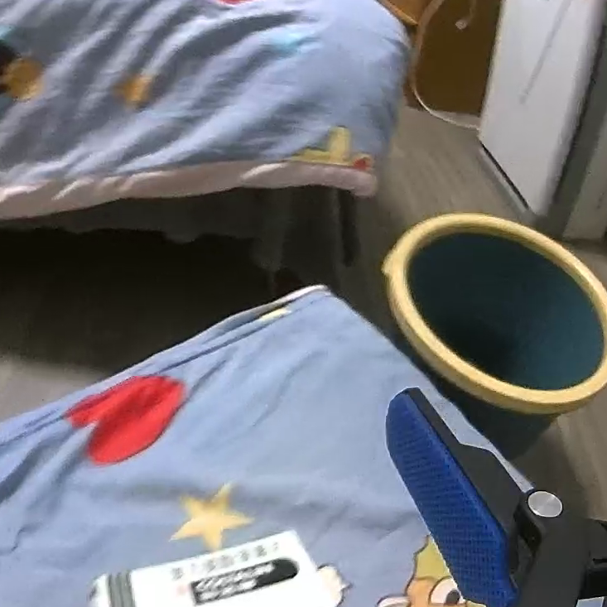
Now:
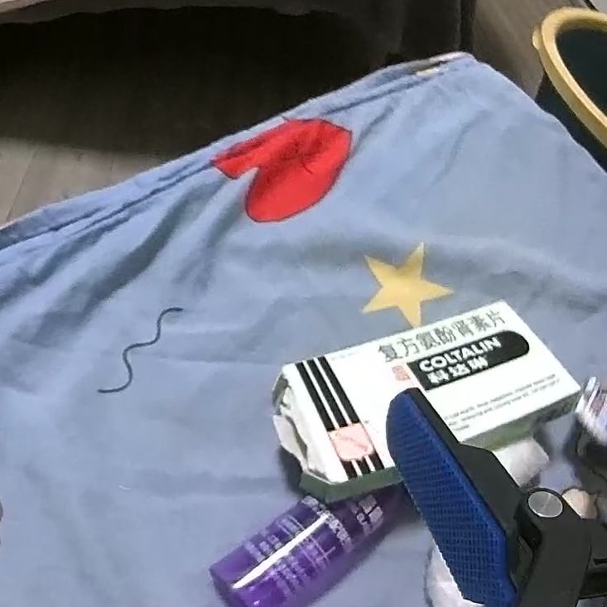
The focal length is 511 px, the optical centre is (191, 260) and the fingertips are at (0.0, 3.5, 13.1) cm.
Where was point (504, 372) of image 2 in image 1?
[267, 592]
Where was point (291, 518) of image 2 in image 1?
out of view
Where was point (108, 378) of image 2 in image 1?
out of view
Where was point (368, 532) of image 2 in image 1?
out of view
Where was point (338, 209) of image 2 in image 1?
[164, 453]
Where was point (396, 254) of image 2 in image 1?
[206, 492]
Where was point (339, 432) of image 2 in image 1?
out of view
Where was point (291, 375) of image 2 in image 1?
[101, 584]
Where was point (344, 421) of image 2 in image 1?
out of view
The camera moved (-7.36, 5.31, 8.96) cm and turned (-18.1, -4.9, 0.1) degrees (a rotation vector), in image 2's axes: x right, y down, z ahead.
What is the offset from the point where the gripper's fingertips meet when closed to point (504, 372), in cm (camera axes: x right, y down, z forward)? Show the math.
Match in image 1: (267, 592)
Lens distortion: too large to triangulate
Depth ≈ 19.2 cm
Right of the camera ≈ 13.9 cm
Down from the camera ≈ 4.9 cm
Offset = (right, down, depth) - fingertips = (13.9, 4.9, 19.2) - (0.0, 3.5, 13.1) = (13.9, 1.4, 6.1) cm
Between the fingers? no
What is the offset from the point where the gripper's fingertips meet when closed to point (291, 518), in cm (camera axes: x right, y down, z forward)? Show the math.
Match in image 1: out of view, so can't triangulate
Depth ≈ 18.2 cm
Right of the camera ≈ 3.9 cm
Down from the camera ≈ 10.2 cm
Offset = (right, down, depth) - fingertips = (3.9, 10.2, 18.2) - (0.0, 3.5, 13.1) = (3.9, 6.7, 5.1) cm
Between the fingers? no
